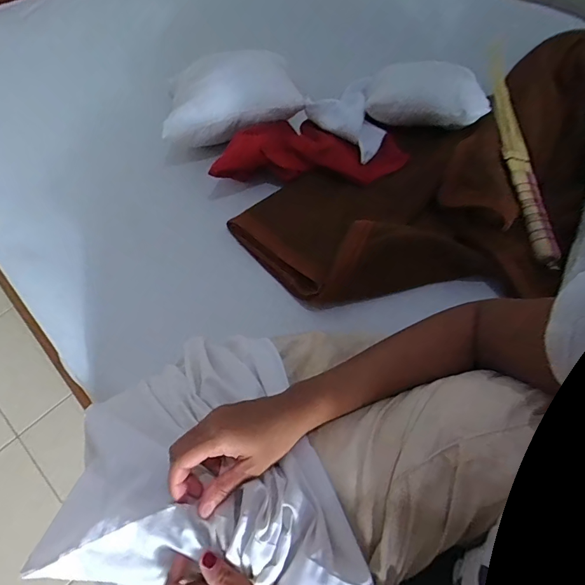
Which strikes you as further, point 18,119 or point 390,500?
point 18,119

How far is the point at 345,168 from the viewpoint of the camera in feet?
2.651

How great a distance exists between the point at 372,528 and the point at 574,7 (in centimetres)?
217.9

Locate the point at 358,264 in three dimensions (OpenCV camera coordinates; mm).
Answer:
(110, -46, 690)

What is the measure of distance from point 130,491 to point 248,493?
10.7 centimetres

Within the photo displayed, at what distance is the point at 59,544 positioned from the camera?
1.122 ft

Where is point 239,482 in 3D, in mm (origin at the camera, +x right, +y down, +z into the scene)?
(-44, 157, 342)

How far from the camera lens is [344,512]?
0.342 meters

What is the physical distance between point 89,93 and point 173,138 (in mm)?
287

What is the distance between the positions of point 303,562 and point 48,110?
42.06 inches

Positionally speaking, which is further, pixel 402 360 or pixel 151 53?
pixel 151 53

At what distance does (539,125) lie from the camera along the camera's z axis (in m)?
0.911

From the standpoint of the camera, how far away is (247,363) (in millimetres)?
461

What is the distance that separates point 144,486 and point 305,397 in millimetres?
160

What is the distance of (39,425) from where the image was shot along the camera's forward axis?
117.5cm

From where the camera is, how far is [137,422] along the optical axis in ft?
1.461

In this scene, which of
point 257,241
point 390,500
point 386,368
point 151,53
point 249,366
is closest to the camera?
point 390,500

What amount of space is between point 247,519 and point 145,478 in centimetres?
10.3

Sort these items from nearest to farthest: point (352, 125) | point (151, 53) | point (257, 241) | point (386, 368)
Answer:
point (386, 368), point (257, 241), point (352, 125), point (151, 53)

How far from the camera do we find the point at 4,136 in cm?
94.7

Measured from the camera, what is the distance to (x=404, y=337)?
1.391 ft

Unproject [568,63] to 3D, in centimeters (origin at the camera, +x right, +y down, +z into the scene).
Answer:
(61.2, -50.7, 91.7)

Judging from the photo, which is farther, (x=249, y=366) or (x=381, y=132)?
(x=381, y=132)
